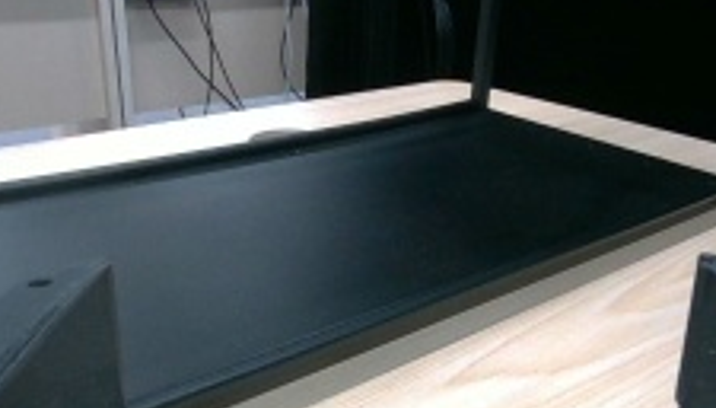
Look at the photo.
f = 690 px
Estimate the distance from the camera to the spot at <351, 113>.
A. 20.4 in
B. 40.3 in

A

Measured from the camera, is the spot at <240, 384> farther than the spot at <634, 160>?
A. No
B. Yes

A

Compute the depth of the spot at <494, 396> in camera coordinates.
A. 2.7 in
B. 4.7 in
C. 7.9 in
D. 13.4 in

C

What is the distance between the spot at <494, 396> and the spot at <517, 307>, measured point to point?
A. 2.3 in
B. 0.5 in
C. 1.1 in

A

